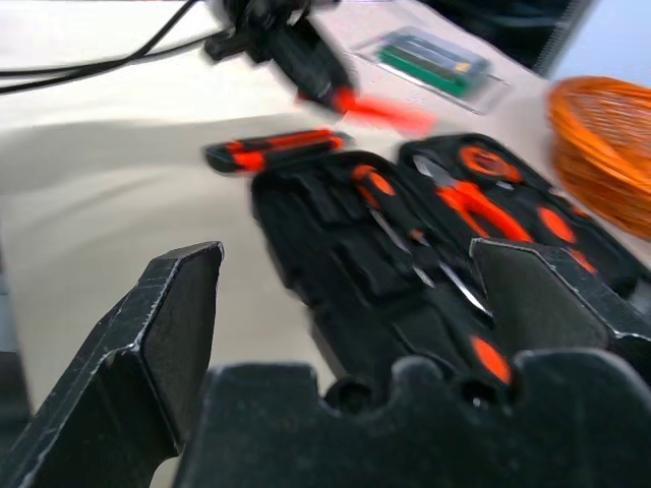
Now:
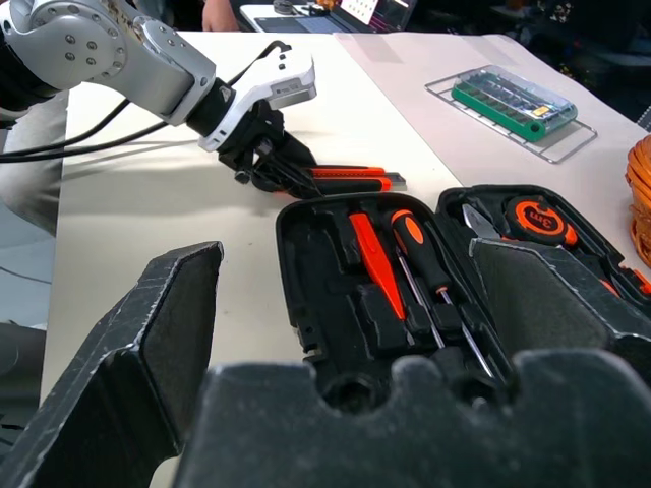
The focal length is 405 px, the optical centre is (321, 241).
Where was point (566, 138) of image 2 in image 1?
[487, 92]
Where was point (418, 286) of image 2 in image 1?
[396, 234]
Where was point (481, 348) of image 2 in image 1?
[463, 281]
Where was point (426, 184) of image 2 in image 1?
[375, 139]
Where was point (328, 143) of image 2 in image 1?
[273, 111]
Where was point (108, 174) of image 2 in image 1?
[42, 161]
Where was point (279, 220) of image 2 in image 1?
[252, 189]
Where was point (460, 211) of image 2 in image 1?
[412, 161]
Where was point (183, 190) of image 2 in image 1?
[135, 170]
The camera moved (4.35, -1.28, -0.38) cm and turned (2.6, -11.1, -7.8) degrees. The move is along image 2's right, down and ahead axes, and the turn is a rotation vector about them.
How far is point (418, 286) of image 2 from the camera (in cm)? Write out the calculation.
In image 1: (396, 234)
Lens distortion: small
With the camera's turn undone = (396, 234) rotated by (-2.6, 11.1, 7.8) degrees = (480, 269)
Parallax in x = 480 - 418 = 62 px
Pixels from centre = 480 - 321 = 159 px
Depth = (focal length × move right - pixels from centre × move ahead) / parallax = (405 × 4.35 - 159 × (-0.38)) / 62 = (1761.75 - (-60.42)) / 62 = 1822.17 / 62 = 29.4 cm
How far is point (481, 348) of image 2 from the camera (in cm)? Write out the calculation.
In image 1: (463, 281)
Lens distortion: small
With the camera's turn undone = (463, 281) rotated by (-2.6, 11.1, 7.8) degrees = (551, 331)
Parallax in x = 551 - 481 = 70 px
Pixels from centre = 551 - 321 = 230 px
Depth = (focal length × move right - pixels from centre × move ahead) / parallax = (405 × 4.35 - 230 × (-0.38)) / 70 = (1761.75 - (-87.4)) / 70 = 1849.15 / 70 = 26.4 cm
